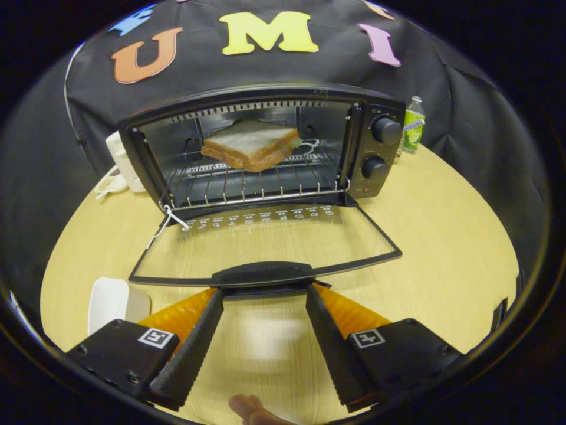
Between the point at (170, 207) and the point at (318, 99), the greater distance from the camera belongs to the point at (170, 207).
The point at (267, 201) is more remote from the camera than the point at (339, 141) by 5.4 cm.
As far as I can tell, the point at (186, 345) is 6.0 cm from the camera.
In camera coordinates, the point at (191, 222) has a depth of 25.3 cm.
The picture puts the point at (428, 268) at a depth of 17.3 cm.
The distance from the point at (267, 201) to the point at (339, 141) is 13.0 cm.
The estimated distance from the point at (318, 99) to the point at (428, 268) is 24.0 cm.
